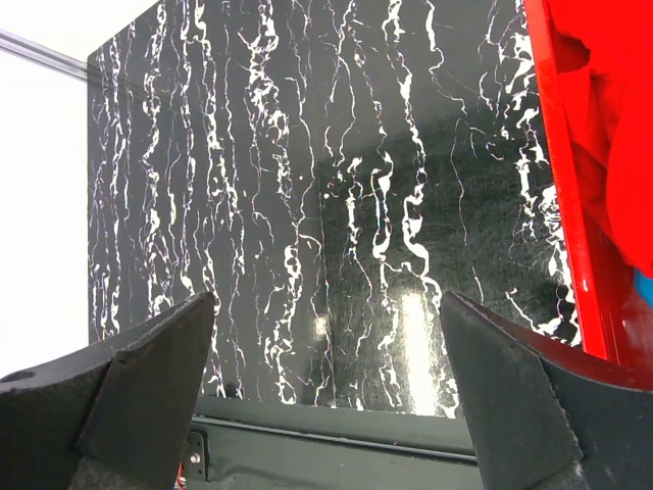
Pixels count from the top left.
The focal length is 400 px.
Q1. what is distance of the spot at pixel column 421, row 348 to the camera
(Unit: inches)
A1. About 16.6 in from the camera.

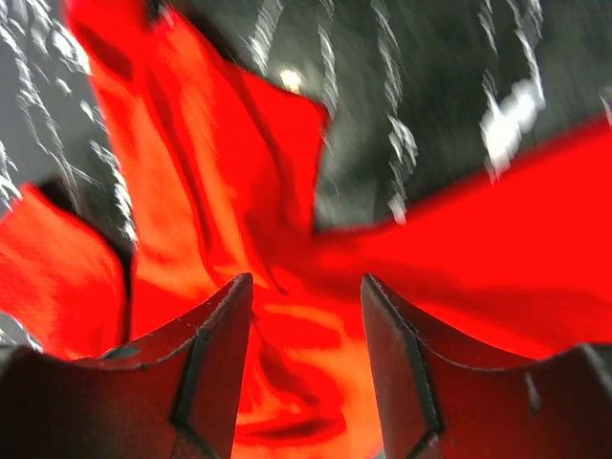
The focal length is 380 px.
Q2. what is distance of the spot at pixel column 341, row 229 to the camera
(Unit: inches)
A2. About 7.1 in from the camera.

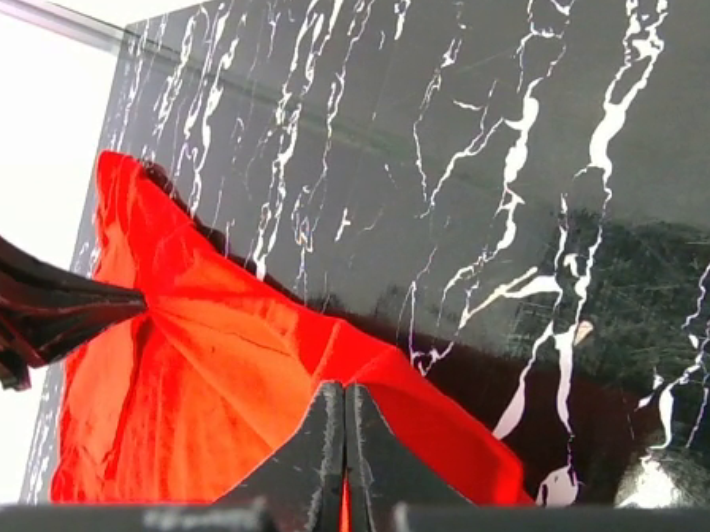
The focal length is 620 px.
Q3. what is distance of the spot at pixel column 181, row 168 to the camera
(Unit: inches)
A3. About 19.8 in from the camera.

